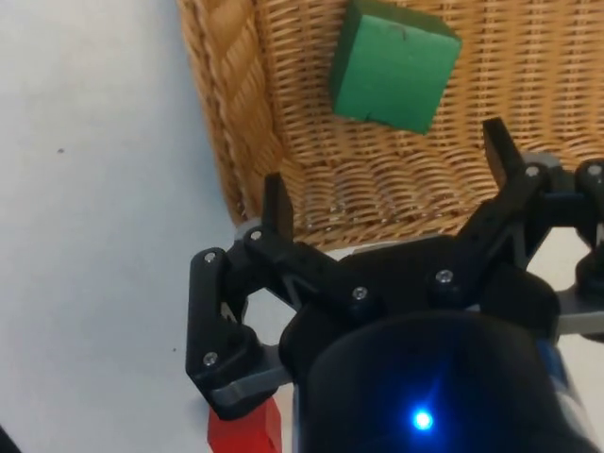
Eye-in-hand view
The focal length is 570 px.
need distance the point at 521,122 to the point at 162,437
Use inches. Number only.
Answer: 16.0
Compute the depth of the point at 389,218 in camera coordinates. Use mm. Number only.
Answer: 334
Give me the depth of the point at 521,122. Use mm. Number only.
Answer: 353
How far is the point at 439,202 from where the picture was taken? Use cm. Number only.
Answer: 33.6
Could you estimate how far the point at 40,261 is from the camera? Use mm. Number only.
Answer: 410
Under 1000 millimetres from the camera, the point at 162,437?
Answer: Yes.
